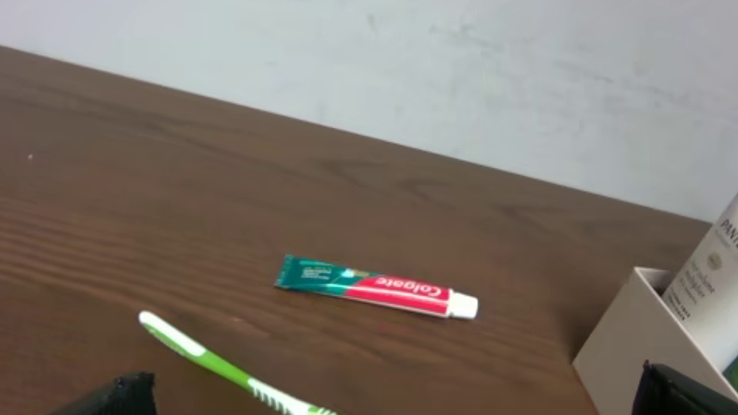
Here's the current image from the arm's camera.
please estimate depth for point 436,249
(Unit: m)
0.448

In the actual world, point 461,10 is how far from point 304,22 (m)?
0.173

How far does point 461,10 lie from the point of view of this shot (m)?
0.538

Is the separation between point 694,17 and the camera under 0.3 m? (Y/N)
N.

